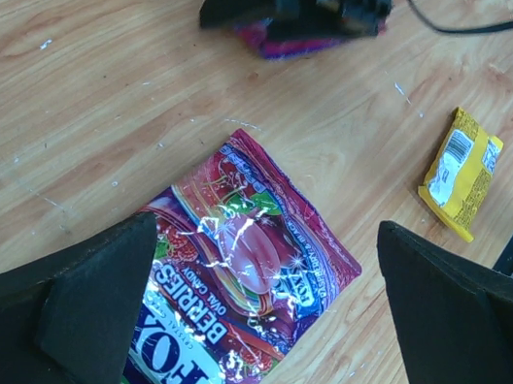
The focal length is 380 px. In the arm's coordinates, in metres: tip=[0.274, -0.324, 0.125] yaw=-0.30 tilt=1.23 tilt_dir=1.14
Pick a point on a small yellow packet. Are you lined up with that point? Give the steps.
Small yellow packet: at (457, 182)
Spot straight below the gripper: (214, 254)
Gap right in the image: about 0.204 m
Gap up in the image: about 0.075 m
Image right, in the arm's axes = (cos(yaw), sin(yaw)) = (cos(-0.30), sin(-0.30)) = (0.955, -0.296)
Image up, in the arm's axes = (-sin(yaw), cos(yaw)) = (0.296, 0.955)
Move = gap right * image right + gap up * image up = 0.204 * (0.955, -0.296) + 0.075 * (0.296, 0.955) = (0.217, 0.011) m
Target = tip + move = (0.274, -0.324) + (0.217, 0.011) = (0.491, -0.313) m
Length of the move = sqrt(0.217^2 + 0.011^2) = 0.217 m
Lined up (within 0.02 m)? 0.217 >= 0.02, so no
